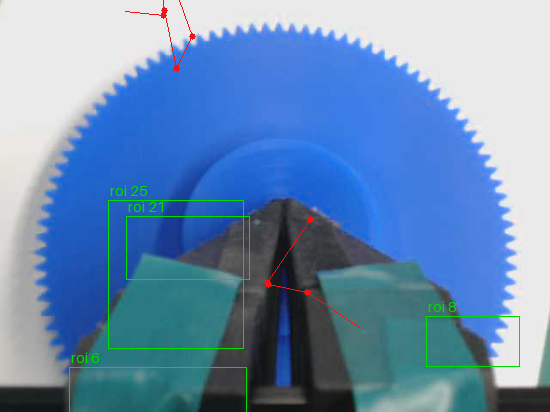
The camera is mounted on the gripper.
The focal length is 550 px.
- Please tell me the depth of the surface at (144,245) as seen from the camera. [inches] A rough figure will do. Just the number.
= 6
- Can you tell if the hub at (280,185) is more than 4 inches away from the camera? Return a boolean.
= true
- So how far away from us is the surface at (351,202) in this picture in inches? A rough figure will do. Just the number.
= 6
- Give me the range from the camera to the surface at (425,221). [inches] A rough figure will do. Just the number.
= 6
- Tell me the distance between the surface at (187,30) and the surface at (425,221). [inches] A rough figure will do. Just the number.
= 3
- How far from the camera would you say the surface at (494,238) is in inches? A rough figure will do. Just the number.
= 6
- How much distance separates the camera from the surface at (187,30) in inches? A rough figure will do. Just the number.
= 5
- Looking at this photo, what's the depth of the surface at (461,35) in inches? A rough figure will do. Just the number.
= 5
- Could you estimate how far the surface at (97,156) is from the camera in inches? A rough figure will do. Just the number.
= 6
